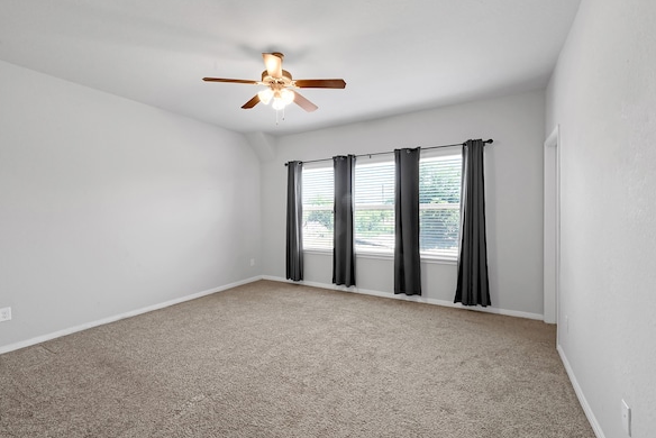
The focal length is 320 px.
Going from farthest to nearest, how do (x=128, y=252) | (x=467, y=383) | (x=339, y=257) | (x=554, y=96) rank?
(x=339, y=257), (x=128, y=252), (x=554, y=96), (x=467, y=383)

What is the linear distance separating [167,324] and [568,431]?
347 cm

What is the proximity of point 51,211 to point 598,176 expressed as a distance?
432cm

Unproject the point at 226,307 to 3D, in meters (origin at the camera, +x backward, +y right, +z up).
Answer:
(-4.02, -1.31, -1.13)

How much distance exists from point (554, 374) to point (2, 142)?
16.0ft

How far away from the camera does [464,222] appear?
3.90 metres

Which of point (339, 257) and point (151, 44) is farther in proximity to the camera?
point (339, 257)

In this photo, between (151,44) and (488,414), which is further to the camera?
(151,44)

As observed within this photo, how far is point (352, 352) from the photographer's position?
110 inches

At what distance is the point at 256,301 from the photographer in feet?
14.0

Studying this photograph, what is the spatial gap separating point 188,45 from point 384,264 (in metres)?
3.48

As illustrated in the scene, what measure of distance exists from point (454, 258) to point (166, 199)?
379 centimetres

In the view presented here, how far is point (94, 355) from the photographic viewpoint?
2.64 m

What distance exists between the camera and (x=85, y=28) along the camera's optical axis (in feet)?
7.28

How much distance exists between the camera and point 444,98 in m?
3.77

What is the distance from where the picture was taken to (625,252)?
1428 millimetres

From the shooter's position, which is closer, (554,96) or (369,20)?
(369,20)

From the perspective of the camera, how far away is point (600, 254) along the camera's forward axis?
1.74 m

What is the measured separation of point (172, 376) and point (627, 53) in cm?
320

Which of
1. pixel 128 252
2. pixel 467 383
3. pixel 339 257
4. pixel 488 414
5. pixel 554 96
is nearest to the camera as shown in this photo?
pixel 488 414

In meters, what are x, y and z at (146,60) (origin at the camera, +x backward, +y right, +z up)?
(-2.68, -1.57, 1.37)

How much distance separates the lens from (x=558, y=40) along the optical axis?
254 cm

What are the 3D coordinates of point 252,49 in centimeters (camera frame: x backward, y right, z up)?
(-255, -62, 137)
